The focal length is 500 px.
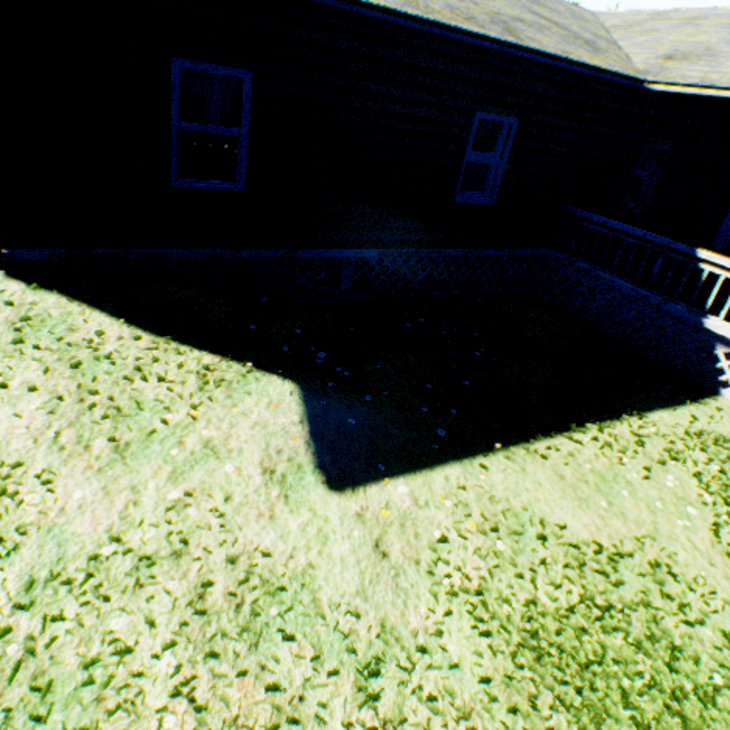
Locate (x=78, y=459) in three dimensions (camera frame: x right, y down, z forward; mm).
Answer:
(-2565, 830, 4474)

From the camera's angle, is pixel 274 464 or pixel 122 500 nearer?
pixel 122 500

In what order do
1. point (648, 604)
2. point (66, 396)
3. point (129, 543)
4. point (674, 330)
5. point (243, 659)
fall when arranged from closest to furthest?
point (243, 659)
point (129, 543)
point (648, 604)
point (66, 396)
point (674, 330)

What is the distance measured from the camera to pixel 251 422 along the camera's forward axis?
5.36m

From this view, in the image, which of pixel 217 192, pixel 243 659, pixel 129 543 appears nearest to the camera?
pixel 243 659

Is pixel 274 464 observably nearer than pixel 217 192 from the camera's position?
Yes

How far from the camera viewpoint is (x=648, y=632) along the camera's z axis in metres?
4.35

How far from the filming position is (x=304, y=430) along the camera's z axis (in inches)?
216

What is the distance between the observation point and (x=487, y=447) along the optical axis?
594 centimetres

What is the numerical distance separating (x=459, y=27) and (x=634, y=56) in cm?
556

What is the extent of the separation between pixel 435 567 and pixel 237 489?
6.16 feet

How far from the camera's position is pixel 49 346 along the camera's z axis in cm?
550

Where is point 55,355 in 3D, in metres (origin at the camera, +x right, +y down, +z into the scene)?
(-3.42, -0.12, 5.41)

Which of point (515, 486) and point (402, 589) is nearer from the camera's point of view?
point (402, 589)

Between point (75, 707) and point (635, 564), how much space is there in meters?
4.66

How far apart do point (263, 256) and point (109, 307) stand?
2401 millimetres

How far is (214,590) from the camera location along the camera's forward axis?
3874 millimetres

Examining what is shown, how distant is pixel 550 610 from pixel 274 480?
2.59 meters

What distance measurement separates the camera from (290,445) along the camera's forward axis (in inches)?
207

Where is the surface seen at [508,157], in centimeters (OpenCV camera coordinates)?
(268, -393, 915)

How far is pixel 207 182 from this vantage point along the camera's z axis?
6.79 metres

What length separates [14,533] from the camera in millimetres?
3835

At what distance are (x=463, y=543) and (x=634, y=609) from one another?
147 cm
